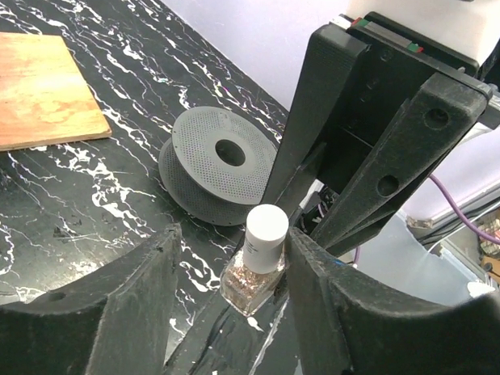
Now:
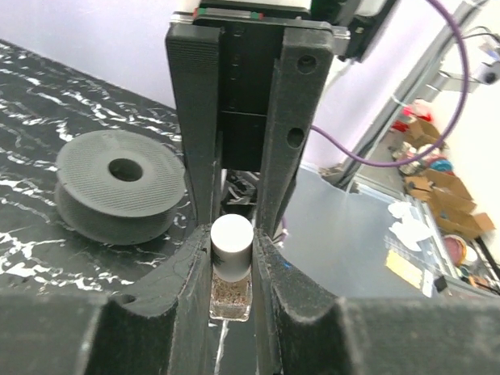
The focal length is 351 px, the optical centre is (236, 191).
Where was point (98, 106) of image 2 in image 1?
[218, 83]
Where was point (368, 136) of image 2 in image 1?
[475, 204]
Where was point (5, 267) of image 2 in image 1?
[102, 202]
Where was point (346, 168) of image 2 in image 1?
[436, 227]
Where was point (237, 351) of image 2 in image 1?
[274, 365]
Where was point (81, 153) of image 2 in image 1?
[197, 123]
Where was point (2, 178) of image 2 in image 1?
[122, 122]
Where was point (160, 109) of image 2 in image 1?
[272, 105]
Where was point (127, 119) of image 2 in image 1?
[240, 104]
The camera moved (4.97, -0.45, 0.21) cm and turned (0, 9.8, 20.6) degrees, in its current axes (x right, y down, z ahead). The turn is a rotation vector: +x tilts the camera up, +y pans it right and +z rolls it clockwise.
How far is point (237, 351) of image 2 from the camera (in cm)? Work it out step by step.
Match in image 1: (274, 365)
Lens distortion: small
Without the rotation = (274, 365) rotated by (0, -9.8, -20.6) degrees = (273, 348)
Shift in x = 273 - 237 = 36 px
Pixels from centre = 273 - 236 = 37 px
Depth = (focal length · move right - pixels from centre · move ahead) / shift = (351 · 4.97 - 37 · 0.21) / 36 = (1744.47 - 7.77) / 36 = 1736.7 / 36 = 48.2 cm
